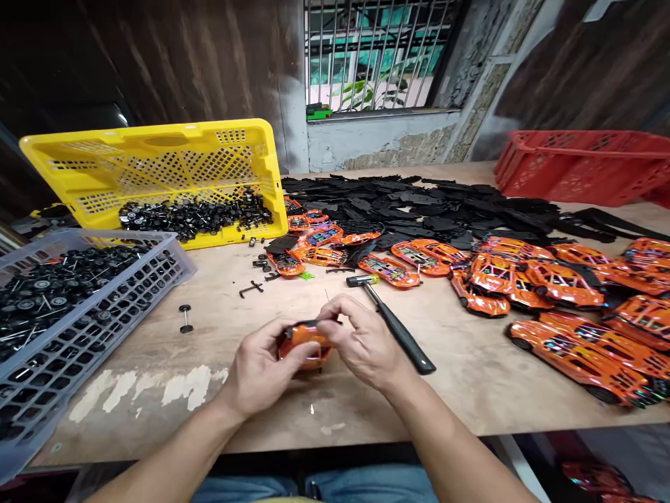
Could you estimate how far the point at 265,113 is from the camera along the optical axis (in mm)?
1560

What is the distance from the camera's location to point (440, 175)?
1.09 metres

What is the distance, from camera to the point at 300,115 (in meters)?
1.62

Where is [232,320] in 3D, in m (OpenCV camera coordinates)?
(-0.183, 0.165, 0.362)

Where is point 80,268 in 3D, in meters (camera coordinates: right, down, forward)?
(-0.484, 0.045, 0.323)

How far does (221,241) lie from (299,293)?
301 millimetres

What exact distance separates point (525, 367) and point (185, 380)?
0.47 m

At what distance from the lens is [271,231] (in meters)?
0.60

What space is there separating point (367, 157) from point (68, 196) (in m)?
2.17

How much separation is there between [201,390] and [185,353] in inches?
2.92

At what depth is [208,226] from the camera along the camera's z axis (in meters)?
0.57

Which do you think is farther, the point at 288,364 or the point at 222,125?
the point at 222,125

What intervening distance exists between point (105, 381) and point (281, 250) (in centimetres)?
40.8

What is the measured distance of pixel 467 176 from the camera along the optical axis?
1088 millimetres

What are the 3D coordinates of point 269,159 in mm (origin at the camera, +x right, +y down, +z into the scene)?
(-148, -275, 464)

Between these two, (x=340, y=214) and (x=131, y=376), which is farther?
(x=340, y=214)

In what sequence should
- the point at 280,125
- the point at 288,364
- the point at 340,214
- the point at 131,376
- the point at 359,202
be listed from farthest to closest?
the point at 280,125
the point at 359,202
the point at 340,214
the point at 131,376
the point at 288,364

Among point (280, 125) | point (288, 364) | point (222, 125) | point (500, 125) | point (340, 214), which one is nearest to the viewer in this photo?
point (288, 364)

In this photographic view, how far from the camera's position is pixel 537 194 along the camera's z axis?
2.872 ft

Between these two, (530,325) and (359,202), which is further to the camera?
(359,202)

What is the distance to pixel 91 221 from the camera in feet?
1.32

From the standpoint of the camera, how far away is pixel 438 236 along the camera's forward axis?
0.62 m

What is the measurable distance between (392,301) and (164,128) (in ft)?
2.05
